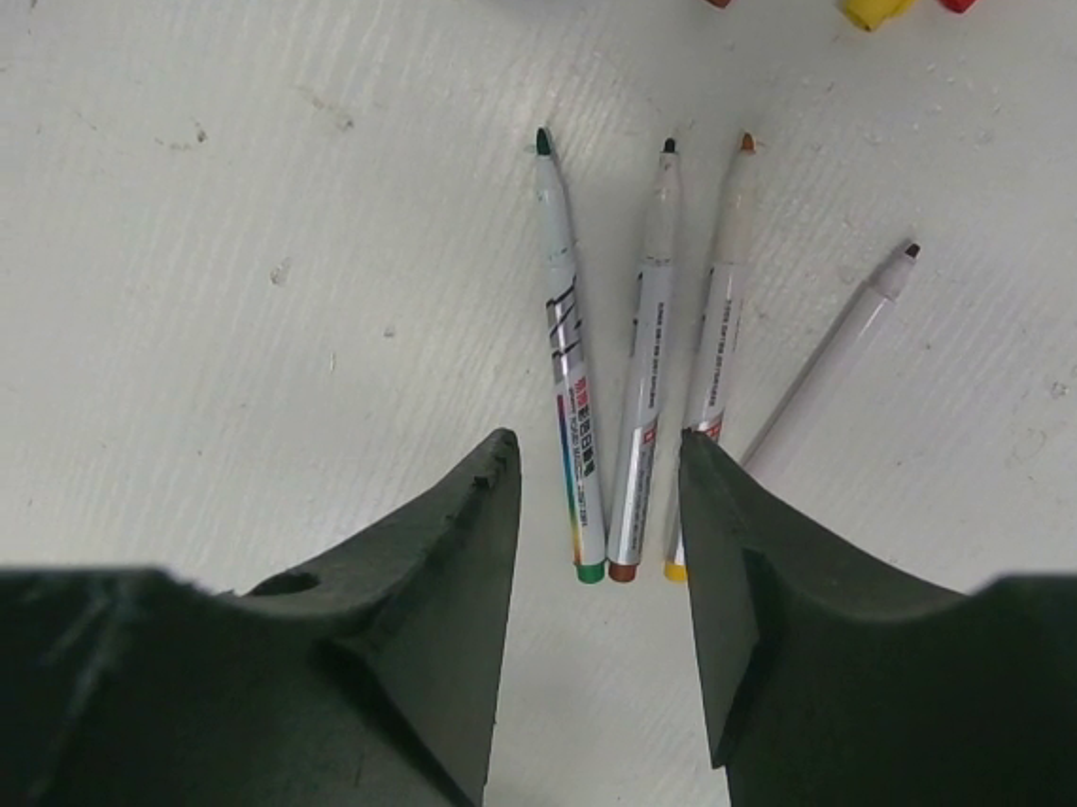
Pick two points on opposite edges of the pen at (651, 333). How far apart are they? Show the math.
True size: about 13.2 cm
Edges: (623, 581), (673, 140)
Size in pixels = sqrt((673 - 623)^2 + (581 - 140)^2) = 444 px
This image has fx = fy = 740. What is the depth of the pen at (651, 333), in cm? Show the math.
Depth = focal length * true size / size in pixels = 740 * 13.2 / 444 = 22.0 cm
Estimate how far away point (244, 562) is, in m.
0.246
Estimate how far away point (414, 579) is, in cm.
7.6
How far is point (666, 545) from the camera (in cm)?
23.2
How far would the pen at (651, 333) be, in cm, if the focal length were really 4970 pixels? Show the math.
Depth = focal length * true size / size in pixels = 4970 * 13.2 / 444 = 147.8 cm
